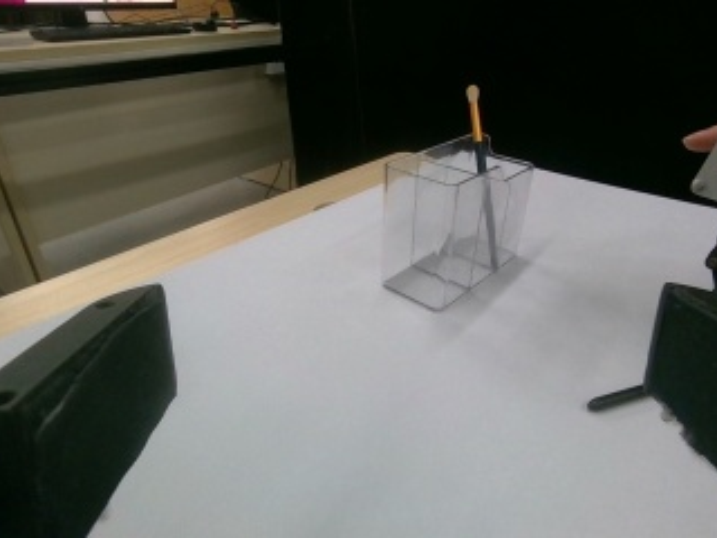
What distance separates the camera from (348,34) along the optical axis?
139.1 cm

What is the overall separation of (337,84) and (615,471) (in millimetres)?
1368

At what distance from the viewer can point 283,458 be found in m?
0.250

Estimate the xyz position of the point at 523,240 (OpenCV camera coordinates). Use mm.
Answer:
(158, -27, 464)

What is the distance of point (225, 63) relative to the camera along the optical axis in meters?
1.200

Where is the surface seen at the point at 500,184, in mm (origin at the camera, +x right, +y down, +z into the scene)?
(105, -62, 359)

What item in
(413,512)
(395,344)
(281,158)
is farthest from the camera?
(281,158)

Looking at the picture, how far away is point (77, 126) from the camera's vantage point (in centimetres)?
132.9

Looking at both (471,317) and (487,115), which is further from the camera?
(487,115)

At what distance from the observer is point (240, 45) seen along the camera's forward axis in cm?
124.2

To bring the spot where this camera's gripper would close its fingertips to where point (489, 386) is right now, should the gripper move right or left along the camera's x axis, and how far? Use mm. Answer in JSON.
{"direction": "right", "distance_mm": 70}

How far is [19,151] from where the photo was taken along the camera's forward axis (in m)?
1.241

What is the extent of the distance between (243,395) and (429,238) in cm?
16.2

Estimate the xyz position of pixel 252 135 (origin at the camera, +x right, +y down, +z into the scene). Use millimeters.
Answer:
(-396, -497, 1815)

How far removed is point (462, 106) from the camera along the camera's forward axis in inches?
47.70

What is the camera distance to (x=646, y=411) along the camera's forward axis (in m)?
0.280

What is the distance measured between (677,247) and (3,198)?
1.448 m

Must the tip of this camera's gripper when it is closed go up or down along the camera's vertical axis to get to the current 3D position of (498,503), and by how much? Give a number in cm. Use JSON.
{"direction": "down", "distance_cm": 10.4}

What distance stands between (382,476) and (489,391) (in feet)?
0.295

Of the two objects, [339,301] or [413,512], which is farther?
[339,301]

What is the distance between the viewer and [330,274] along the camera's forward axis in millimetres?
411

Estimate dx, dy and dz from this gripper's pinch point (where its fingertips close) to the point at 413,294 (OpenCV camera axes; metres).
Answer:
(0.032, 0.012, 0.260)

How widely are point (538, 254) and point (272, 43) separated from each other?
1127 mm

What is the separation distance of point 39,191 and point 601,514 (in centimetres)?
149.4

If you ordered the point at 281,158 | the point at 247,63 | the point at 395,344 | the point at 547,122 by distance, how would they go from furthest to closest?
the point at 281,158, the point at 247,63, the point at 547,122, the point at 395,344

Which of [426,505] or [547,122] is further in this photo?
[547,122]

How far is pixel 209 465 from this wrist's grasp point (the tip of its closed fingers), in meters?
0.183
